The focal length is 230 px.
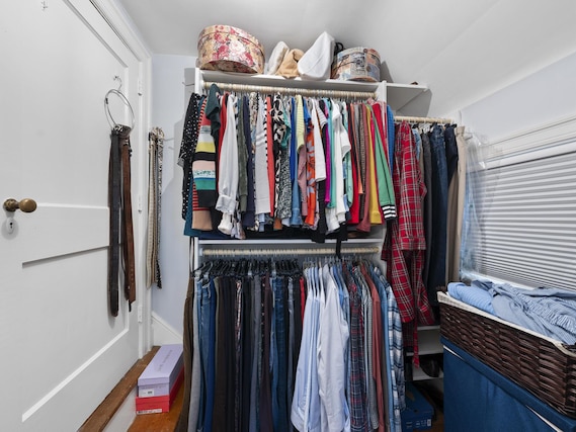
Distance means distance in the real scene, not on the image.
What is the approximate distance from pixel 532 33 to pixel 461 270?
3.38 feet

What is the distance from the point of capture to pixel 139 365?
1.32m

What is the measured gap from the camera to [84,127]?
0.96m

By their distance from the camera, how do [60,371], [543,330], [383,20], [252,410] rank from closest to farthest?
[543,330] → [60,371] → [252,410] → [383,20]

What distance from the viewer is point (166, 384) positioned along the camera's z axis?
1.20m

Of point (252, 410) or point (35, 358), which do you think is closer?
point (35, 358)

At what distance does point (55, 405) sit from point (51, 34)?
1327 millimetres

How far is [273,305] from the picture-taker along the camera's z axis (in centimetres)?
106

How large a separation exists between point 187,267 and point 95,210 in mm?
685

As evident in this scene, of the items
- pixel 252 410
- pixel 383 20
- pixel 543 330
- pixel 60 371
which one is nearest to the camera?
pixel 543 330

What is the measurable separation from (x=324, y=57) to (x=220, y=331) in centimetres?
147

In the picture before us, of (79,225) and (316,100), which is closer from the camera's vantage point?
(79,225)

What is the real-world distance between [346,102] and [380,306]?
1105 millimetres

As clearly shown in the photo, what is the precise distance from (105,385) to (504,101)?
2.26m

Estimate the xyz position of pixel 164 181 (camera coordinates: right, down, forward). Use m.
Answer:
(-0.85, -0.24, 1.55)

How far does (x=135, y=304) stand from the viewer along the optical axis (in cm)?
135

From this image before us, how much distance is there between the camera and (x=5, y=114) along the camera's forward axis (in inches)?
25.5

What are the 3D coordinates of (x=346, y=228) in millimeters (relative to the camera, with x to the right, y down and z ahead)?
(299, 61, 1177)

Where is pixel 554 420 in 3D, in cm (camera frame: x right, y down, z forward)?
(68, 52, 60)

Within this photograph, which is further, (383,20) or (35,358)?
(383,20)

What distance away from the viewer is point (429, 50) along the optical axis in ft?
4.15

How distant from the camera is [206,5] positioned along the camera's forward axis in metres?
1.21

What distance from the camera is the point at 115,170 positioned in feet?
3.72
